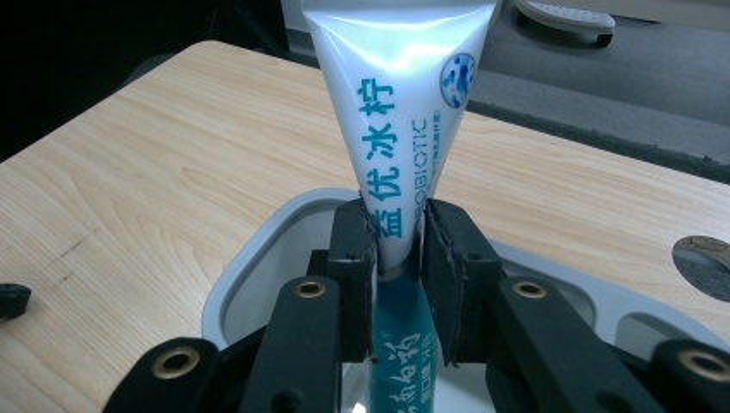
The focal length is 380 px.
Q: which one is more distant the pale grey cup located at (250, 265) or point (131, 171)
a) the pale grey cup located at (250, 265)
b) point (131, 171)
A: b
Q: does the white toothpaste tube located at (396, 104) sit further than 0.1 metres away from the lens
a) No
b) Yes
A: a
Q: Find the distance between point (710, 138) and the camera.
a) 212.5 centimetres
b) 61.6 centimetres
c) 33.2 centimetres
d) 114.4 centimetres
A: d
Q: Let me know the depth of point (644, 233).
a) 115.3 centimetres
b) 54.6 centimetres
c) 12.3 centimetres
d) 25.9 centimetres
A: d
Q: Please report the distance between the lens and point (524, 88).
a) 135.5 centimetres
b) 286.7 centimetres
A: a
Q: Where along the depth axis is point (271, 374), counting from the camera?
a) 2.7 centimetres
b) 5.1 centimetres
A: b
